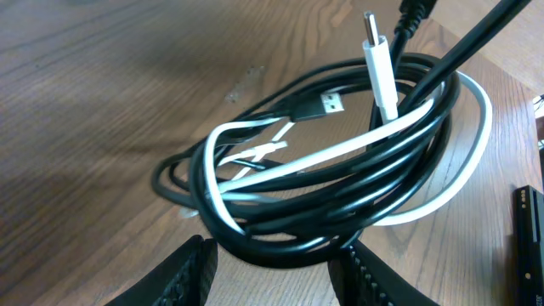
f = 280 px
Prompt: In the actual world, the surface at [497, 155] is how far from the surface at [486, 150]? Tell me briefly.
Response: approx 1.0 in

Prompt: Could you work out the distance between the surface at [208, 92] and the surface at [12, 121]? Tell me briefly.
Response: About 7.0 in apart.

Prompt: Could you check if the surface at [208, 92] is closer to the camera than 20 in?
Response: Yep.

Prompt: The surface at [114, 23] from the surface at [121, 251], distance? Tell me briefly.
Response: 10.3 in

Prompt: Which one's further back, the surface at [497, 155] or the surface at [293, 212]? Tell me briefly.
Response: The more distant is the surface at [497, 155].

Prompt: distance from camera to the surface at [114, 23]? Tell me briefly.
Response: Depth: 12.7 in.

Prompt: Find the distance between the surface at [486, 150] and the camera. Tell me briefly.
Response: Roughly 18.4 in.

